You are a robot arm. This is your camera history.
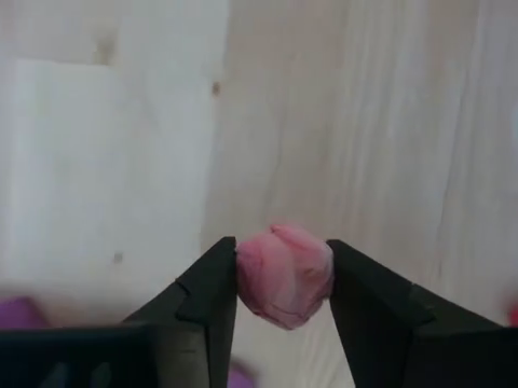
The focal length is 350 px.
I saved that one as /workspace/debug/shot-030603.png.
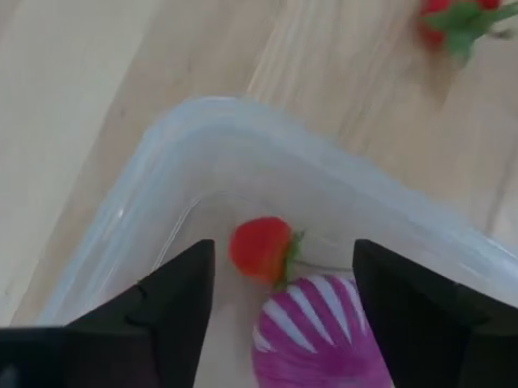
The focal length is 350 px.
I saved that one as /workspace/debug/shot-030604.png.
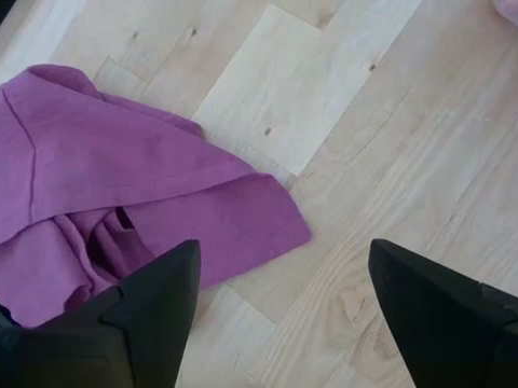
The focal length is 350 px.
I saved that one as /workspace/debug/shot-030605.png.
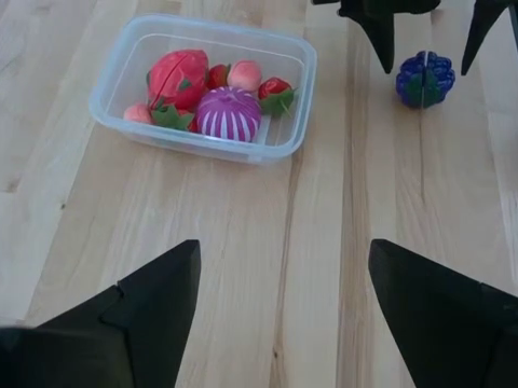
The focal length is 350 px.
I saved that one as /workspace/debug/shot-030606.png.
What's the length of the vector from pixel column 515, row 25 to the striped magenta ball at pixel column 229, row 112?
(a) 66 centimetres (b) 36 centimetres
(b)
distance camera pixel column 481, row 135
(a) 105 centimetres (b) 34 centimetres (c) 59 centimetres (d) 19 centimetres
(b)
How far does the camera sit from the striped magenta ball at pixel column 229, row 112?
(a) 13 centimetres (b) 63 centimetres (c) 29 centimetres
(c)
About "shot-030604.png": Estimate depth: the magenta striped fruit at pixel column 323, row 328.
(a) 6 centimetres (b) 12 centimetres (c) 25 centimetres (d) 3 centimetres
(b)
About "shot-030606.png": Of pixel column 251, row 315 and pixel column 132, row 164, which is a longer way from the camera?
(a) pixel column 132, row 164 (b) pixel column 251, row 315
(a)
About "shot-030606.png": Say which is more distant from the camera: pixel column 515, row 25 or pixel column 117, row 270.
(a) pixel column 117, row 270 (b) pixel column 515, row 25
(b)
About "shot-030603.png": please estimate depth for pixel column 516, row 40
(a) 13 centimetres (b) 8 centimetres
(a)
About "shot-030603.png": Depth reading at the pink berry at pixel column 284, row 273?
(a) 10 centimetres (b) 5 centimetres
(a)
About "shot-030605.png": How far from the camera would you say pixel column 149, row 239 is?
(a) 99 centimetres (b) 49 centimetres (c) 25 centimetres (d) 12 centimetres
(c)
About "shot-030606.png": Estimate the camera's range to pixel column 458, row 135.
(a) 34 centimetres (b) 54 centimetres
(a)
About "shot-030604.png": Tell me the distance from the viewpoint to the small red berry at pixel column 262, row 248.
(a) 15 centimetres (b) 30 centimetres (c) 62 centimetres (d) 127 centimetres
(a)
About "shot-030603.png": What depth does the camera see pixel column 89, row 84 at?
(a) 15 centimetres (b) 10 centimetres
(a)
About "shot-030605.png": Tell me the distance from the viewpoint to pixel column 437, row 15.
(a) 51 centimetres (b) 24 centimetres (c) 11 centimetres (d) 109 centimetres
(b)
